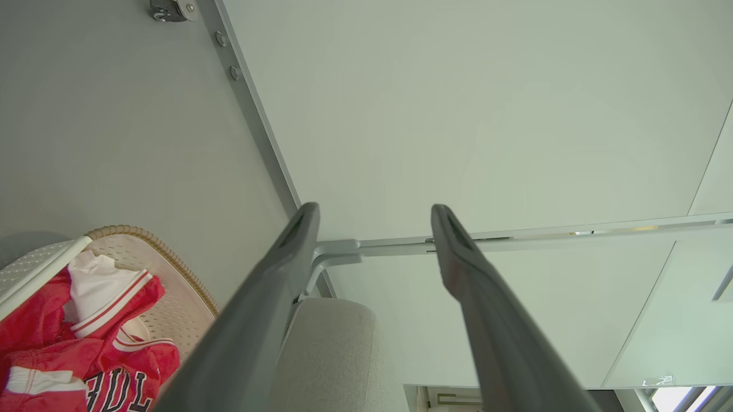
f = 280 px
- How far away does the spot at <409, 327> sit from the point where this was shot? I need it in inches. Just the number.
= 46.4
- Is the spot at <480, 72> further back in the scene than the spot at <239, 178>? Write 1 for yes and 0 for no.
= 0
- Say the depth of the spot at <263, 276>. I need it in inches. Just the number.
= 3.0
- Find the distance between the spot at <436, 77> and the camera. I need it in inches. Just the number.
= 25.5
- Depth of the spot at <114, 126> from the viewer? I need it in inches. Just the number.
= 17.7
